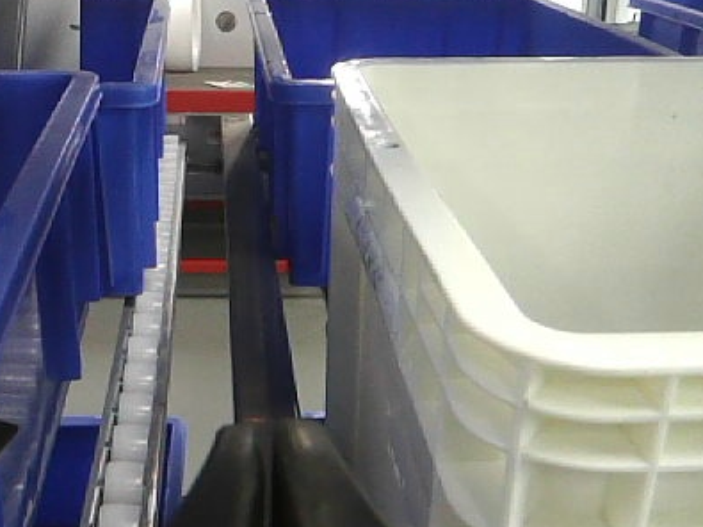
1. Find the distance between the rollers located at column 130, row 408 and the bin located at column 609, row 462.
0.416 meters
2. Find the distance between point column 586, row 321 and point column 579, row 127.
0.110 meters
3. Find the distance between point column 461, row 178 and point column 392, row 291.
0.206 meters
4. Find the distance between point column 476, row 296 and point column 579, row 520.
0.054 meters
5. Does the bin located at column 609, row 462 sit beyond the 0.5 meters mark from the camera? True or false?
false
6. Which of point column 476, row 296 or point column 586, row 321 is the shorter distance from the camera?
point column 476, row 296
